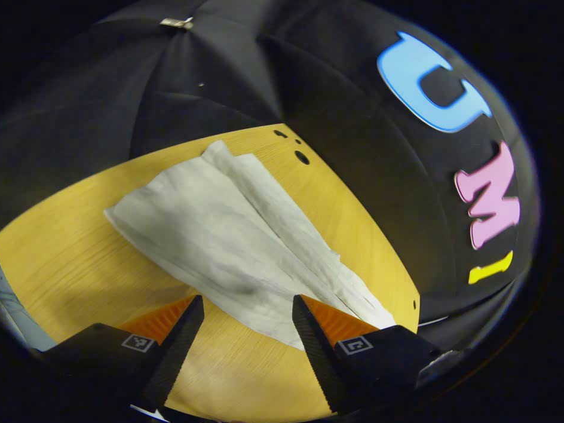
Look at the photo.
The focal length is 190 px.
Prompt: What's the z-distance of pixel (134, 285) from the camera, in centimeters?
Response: It's 11.6 cm away.

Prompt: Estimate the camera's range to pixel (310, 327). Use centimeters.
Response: I'd estimate 9.3 cm.

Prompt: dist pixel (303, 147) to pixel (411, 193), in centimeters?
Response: About 38.1 cm.

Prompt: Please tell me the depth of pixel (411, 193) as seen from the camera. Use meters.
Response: It's about 0.492 m away.

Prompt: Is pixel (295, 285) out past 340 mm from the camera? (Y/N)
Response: N

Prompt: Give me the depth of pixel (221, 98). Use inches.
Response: Maybe 18.6 in.

